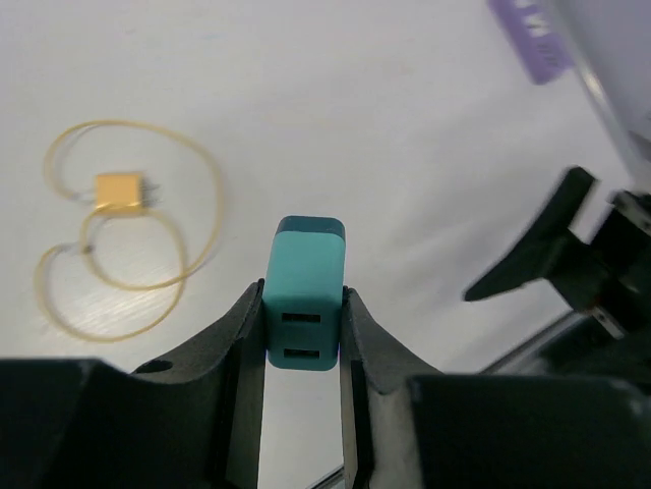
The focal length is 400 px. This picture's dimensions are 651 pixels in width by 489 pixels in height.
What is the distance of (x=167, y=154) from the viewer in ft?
1.47

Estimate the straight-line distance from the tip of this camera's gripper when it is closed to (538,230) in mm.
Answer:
214

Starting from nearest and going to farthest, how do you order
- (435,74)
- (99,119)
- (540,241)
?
(540,241) → (99,119) → (435,74)

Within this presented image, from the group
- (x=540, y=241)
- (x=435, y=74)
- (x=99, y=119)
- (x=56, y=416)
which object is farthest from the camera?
(x=435, y=74)

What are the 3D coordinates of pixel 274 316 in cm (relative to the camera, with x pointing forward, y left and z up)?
(12.7, 1.6, -2.2)

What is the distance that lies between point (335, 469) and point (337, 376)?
0.330ft

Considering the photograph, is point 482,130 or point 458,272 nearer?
point 458,272

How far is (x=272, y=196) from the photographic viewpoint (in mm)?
472

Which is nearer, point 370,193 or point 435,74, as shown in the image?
point 370,193

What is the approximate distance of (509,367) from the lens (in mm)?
514

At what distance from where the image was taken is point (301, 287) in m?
0.13

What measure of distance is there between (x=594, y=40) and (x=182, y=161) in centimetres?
69.3

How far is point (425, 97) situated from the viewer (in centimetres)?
55.0

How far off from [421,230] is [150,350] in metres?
0.35

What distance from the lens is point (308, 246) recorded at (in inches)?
5.49

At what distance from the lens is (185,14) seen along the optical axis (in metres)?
0.48

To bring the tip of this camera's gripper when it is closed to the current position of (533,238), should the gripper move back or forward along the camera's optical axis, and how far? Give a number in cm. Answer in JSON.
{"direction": "forward", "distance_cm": 13.9}

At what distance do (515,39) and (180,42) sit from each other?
485mm

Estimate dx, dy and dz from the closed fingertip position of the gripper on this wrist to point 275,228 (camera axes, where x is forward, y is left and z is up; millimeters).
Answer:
(317, 51, 39)

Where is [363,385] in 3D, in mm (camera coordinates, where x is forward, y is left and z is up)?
(63, -6, -22)

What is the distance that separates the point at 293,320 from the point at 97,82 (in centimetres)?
44.7

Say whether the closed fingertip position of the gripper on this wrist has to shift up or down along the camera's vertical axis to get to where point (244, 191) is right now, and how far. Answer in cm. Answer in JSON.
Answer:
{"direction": "up", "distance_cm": 8.3}

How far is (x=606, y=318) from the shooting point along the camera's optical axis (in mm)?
282

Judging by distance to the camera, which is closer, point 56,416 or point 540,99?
point 56,416

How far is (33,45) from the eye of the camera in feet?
1.41

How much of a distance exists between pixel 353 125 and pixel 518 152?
0.25 meters

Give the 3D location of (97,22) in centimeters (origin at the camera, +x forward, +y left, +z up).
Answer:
(45.0, 25.9, 25.6)
